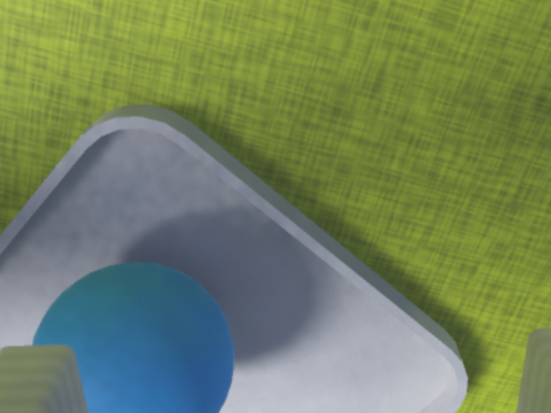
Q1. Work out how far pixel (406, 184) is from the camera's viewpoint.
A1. 206 mm

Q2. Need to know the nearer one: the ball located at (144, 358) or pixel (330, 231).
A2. The ball located at (144, 358)

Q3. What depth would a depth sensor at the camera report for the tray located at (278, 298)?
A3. 222 mm

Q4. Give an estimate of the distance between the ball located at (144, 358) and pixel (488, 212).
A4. 115 mm

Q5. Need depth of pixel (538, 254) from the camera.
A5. 215 mm

